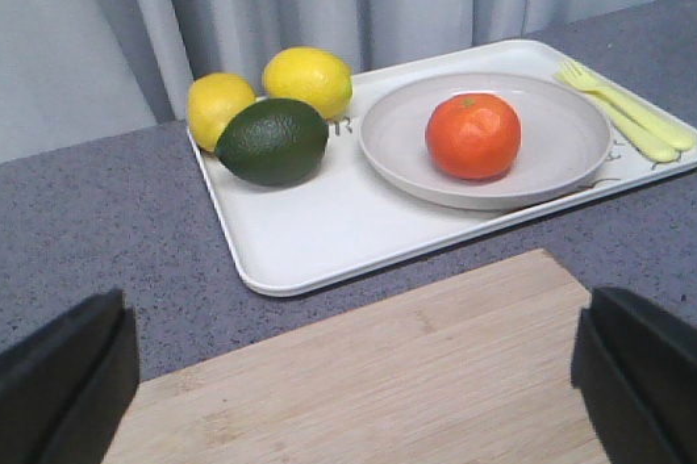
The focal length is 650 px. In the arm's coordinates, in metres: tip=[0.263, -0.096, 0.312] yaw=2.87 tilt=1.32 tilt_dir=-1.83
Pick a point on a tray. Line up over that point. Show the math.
Tray: pixel (332, 229)
Where the gripper would land: below the image
Gap right in the image ≈ -0.014 m
Gap up in the image ≈ 0.281 m
Image right, in the arm's axes = (cos(yaw), sin(yaw)) = (cos(2.87), sin(2.87)) = (-0.963, 0.268)
Image up, in the arm's axes = (-sin(yaw), cos(yaw)) = (-0.268, -0.963)
Move = gap right × image right + gap up × image up = -0.014 × (-0.963, 0.268) + 0.281 × (-0.268, -0.963) = (-0.062, -0.274) m
Goal = tip + move = (0.263, -0.096) + (-0.062, -0.274) = (0.201, -0.370) m
Length of the move = √((-0.062)² + (-0.274)²) = 0.281 m
Lined up to begin with (within 0.02 m)? 0.281 ≥ 0.02, so no
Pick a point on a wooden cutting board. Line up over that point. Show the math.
Wooden cutting board: pixel (425, 406)
Where the gripper would land: below the image
Gap right in the image ≈ 0.036 m
Gap up in the image ≈ 0.123 m
Image right, in the arm's axes = (cos(yaw), sin(yaw)) = (cos(2.87), sin(2.87)) = (-0.963, 0.268)
Image up, in the arm's axes = (-sin(yaw), cos(yaw)) = (-0.268, -0.963)
Move = gap right × image right + gap up × image up = 0.036 × (-0.963, 0.268) + 0.123 × (-0.268, -0.963) = (-0.068, -0.109) m
Goal = tip + move = (0.263, -0.096) + (-0.068, -0.109) = (0.195, -0.205) m
Length of the move = √((-0.068)² + (-0.109)²) = 0.128 m
Lined up to begin with (within 0.02 m)? 0.128 ≥ 0.02, so no
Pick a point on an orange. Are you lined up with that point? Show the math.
Orange: pixel (472, 134)
Where the gripper would land: below the image
Gap right in the image ≈ 0.085 m
Gap up in the image ≈ 0.318 m
Image right, in the arm's axes = (cos(yaw), sin(yaw)) = (cos(2.87), sin(2.87)) = (-0.963, 0.268)
Image up, in the arm's axes = (-sin(yaw), cos(yaw)) = (-0.268, -0.963)
Move = gap right × image right + gap up × image up = 0.085 × (-0.963, 0.268) + 0.318 × (-0.268, -0.963) = (-0.167, -0.283) m
Goal = tip + move = (0.263, -0.096) + (-0.167, -0.283) = (0.096, -0.379) m
Length of the move = √((-0.167)² + (-0.283)²) = 0.329 m
Lined up (within 0.02 m)? 0.329 ≥ 0.02, so no
